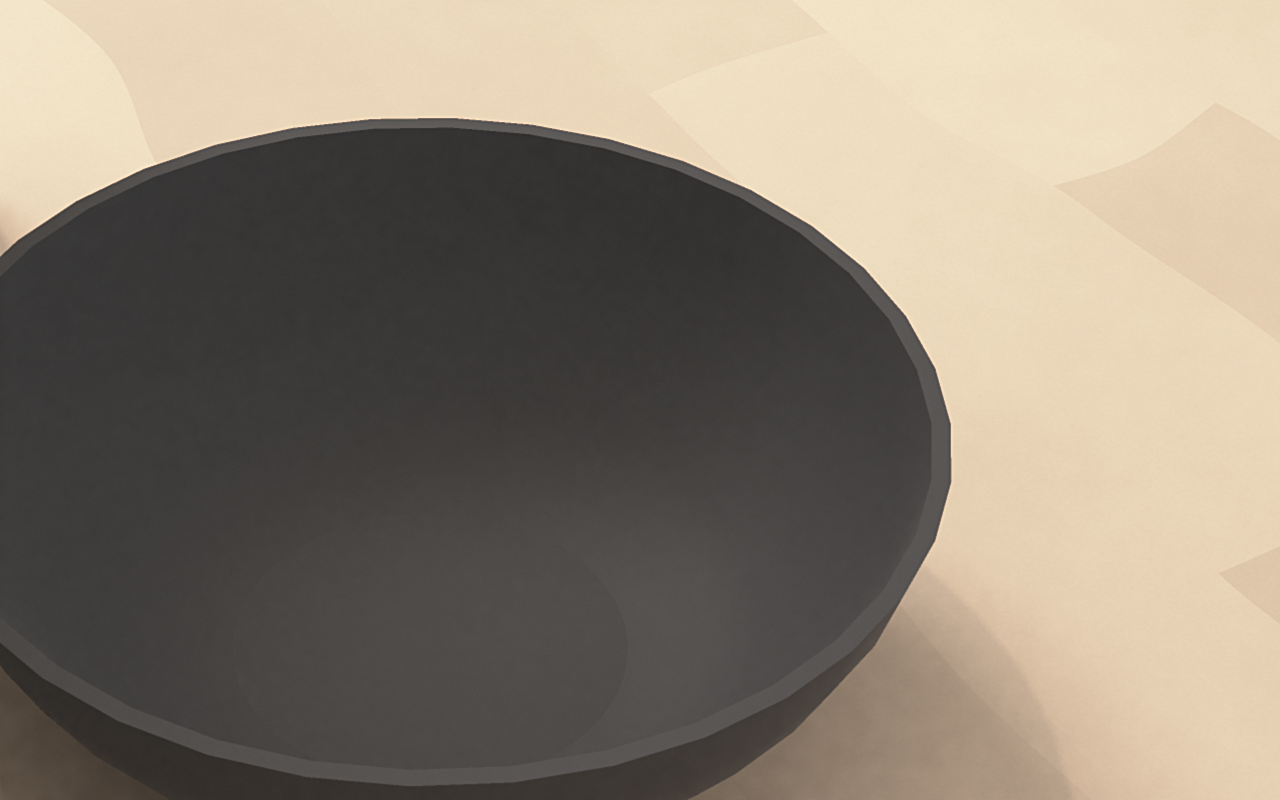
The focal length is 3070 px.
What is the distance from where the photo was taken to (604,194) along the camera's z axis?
52.8 centimetres

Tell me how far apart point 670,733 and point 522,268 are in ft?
0.45

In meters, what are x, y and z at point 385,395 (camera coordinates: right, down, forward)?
(-0.044, -0.001, 0.534)

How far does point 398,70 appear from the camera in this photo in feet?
2.09

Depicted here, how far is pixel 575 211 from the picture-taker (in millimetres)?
531

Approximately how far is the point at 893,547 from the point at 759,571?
3.9cm

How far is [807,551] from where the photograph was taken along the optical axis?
49.5 centimetres

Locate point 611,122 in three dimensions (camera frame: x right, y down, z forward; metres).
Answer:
(-0.006, -0.057, 0.627)

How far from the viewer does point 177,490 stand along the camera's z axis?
0.51m

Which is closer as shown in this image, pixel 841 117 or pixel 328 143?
pixel 328 143

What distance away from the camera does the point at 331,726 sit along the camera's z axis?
0.48m

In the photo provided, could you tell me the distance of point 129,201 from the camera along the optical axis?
0.51 metres

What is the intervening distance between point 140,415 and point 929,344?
151 mm

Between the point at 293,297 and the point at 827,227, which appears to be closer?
the point at 293,297

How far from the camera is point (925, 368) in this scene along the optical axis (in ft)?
1.58

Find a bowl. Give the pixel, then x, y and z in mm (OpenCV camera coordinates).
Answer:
[449, 467], at (-33, 12, 531)

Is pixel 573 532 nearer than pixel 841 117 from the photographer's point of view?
Yes

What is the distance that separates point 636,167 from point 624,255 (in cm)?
1.6
